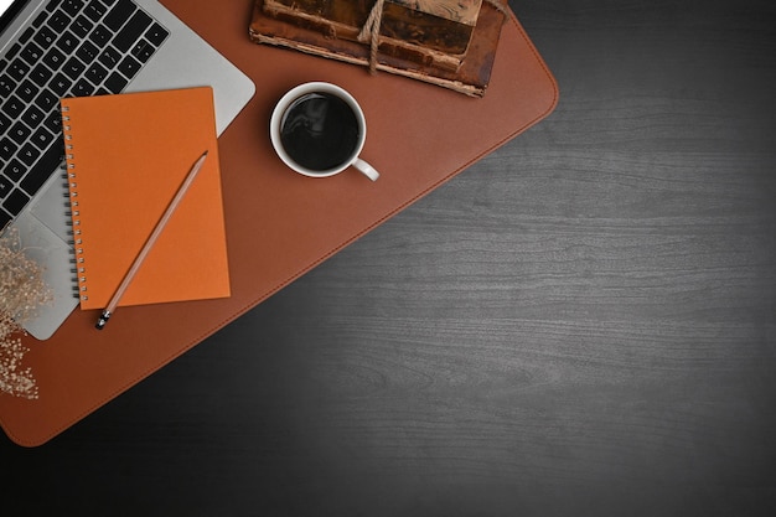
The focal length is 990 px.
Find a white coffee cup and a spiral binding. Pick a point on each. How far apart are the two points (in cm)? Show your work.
White coffee cup: pixel (319, 128), depth ≈ 96.4 cm
Spiral binding: pixel (74, 207), depth ≈ 95.6 cm
Offset across the image ≈ 24.8 cm
Depth offset = 96.4 − 95.6 = 0.8 cm
Distance = √(offset across the image² + depth offset²) = √(24.8² + 0.8²) = 24.8 cm
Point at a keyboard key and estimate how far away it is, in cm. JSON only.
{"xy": [44, 167], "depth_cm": 96.0}
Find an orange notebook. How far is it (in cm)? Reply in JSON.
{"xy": [141, 191], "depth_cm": 96.4}
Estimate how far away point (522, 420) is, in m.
1.19
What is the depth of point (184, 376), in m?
1.16
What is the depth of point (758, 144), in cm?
116.8
